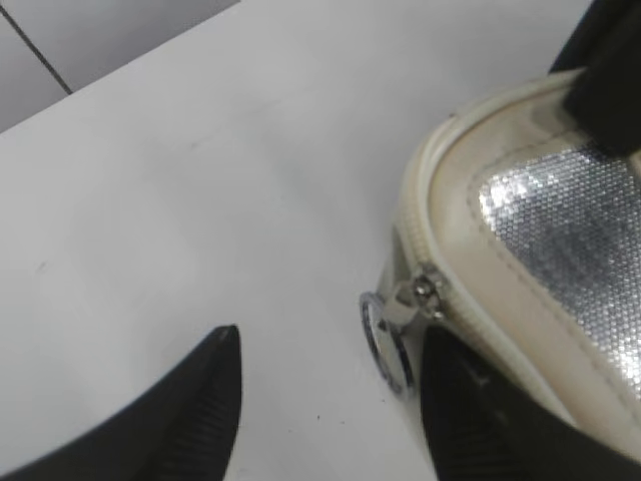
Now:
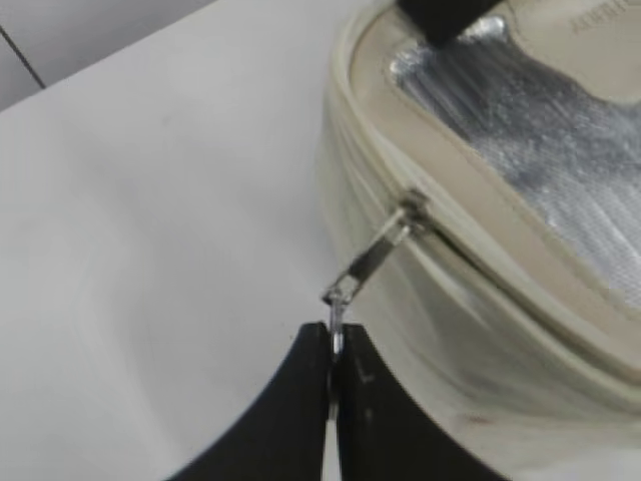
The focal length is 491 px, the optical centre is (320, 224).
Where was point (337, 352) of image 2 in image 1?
on the gripper
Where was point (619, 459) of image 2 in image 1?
out of view
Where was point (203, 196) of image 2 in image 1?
[215, 238]
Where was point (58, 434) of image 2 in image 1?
out of view
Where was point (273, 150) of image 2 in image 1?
[295, 183]
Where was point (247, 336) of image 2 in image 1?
[262, 418]
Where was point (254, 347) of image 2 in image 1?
[270, 432]
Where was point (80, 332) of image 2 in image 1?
[78, 400]
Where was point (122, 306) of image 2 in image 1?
[124, 371]
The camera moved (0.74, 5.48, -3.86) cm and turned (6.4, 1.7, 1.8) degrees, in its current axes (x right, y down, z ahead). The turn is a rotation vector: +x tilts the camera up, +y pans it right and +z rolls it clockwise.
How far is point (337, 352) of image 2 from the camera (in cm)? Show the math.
Same point in image 1: it moves with the camera, so can't triangulate
Depth ≈ 10.4 cm
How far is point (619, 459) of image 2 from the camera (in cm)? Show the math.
Same point in image 1: out of view, so can't triangulate
Depth ≈ 20.6 cm
